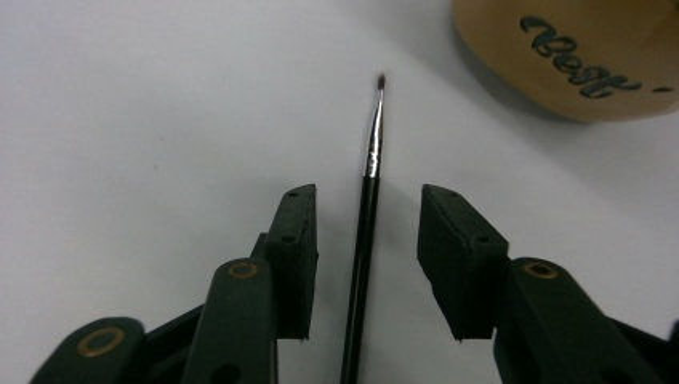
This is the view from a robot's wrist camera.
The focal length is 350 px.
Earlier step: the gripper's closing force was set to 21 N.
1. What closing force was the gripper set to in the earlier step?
The gripper's closing force was set to 21 N.
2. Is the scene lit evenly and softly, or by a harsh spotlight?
Evenly and softly
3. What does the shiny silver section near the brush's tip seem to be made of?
Metal
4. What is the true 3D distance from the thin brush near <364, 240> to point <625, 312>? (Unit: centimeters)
10 centimeters
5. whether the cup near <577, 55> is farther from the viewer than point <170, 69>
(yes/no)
no
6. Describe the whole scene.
A thin brush with a black handle and a silver section lies on a plain white surface, between the two dark jaws of a gripper. In the upper right corner, part of a tan, rounded object with dark lettering is visible.
